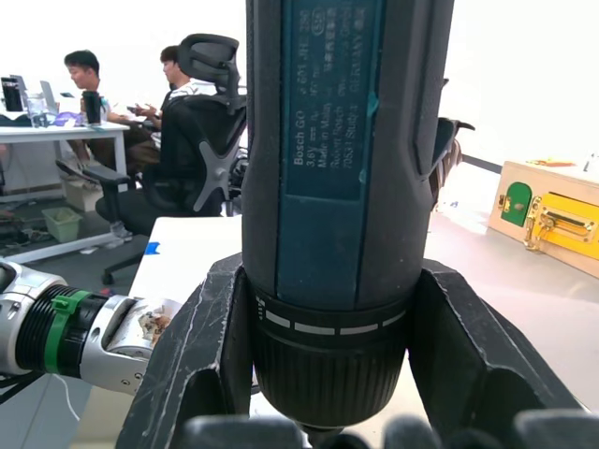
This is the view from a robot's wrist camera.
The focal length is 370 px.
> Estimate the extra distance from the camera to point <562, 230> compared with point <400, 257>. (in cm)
50 cm
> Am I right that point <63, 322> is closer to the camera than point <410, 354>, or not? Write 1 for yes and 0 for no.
0
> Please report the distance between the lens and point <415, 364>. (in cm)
8 cm
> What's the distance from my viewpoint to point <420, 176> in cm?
7 cm
